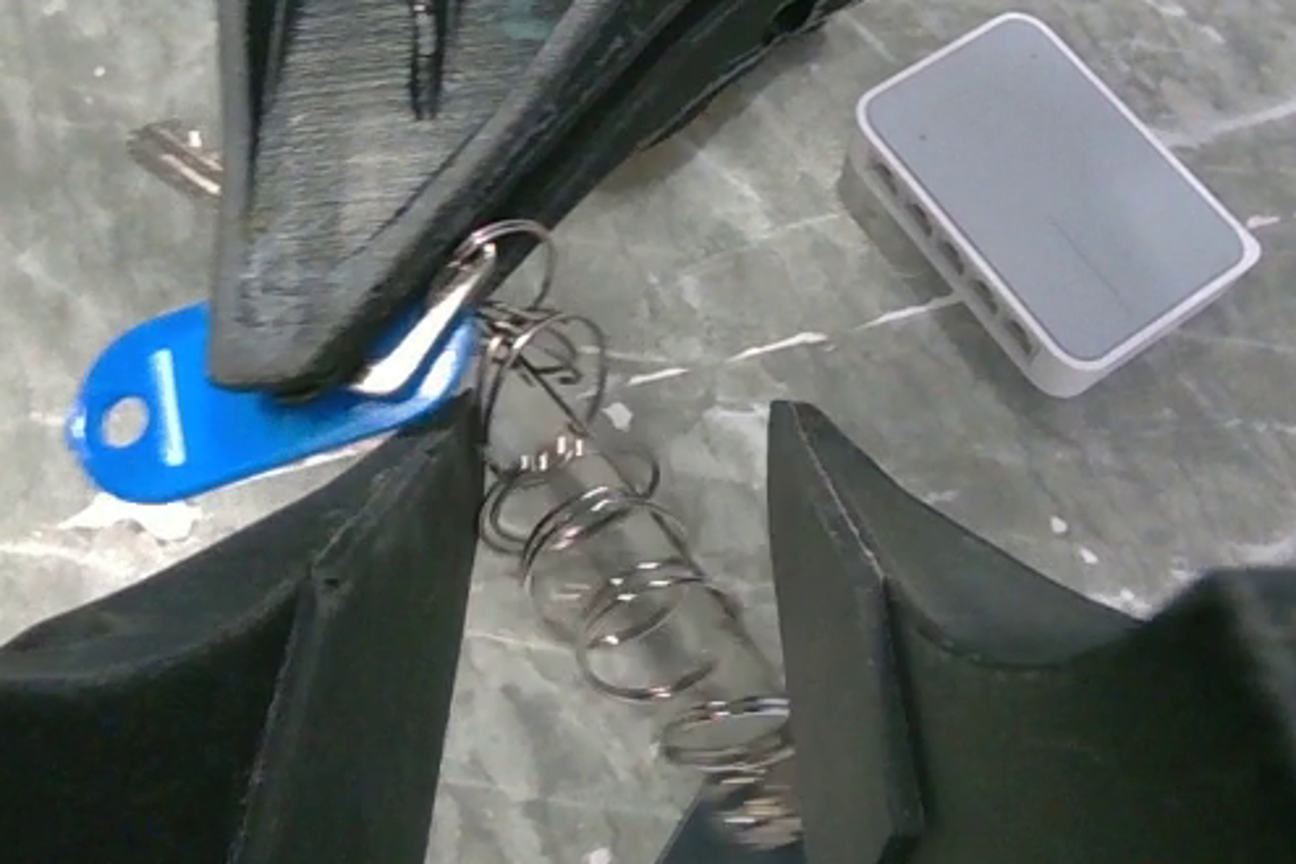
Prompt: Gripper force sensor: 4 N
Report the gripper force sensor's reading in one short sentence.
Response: The gripper force sensor reads 4 N.

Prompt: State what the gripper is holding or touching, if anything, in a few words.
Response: Apparently a blue tag with metal rings

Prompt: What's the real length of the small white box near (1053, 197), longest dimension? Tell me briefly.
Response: close to 10.5 cm

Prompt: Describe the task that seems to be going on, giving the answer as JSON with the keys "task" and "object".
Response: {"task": "handling a tag with attached metal rings", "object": "blue tag"}

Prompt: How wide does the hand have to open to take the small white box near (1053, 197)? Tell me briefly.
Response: 7.3 cm

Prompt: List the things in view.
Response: A blue tag with a hole, a tangle of metal rings, a small white and grey box with ports, and black gripper jaws are in view on a grey-green marbled surface.

